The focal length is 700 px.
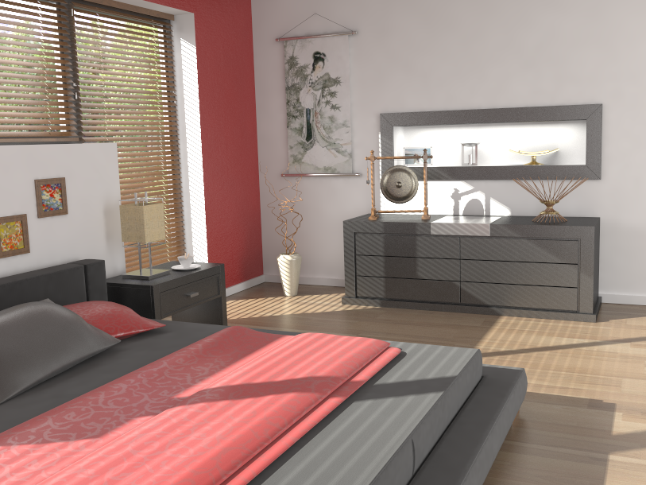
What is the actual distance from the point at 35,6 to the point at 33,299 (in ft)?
5.60

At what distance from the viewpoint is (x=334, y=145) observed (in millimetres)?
5560

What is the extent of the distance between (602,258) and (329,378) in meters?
3.08

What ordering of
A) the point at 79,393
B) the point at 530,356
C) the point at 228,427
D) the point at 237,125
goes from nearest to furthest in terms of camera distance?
the point at 228,427
the point at 79,393
the point at 530,356
the point at 237,125

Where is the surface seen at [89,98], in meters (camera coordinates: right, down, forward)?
(-1.44, -0.89, 4.40)

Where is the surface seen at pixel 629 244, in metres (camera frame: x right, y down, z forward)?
(2.10, 0.01, 4.75)

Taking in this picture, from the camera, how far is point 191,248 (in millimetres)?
5335

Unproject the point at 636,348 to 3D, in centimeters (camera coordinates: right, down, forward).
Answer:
(172, 58, 381)

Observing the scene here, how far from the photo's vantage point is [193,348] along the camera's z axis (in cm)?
289

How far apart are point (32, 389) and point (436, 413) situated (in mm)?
1461

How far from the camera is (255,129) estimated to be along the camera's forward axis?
230 inches

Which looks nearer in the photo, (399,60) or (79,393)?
(79,393)

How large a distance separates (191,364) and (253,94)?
3.49 m

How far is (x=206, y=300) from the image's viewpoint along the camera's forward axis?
4.33m

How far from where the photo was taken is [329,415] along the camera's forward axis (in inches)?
88.9

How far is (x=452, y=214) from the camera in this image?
17.2 ft

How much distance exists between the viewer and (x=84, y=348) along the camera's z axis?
289cm

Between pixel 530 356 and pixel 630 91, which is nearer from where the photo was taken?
pixel 530 356

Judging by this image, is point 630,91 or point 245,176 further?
point 245,176

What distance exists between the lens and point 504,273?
458 centimetres

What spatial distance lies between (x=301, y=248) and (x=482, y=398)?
3.31m

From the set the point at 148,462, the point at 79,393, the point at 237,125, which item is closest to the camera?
the point at 148,462

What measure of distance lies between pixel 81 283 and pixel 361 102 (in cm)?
264
